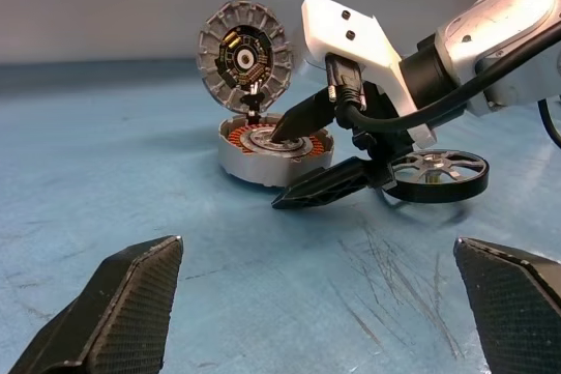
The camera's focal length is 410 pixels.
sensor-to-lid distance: 35.0 cm
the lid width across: 8.9 cm
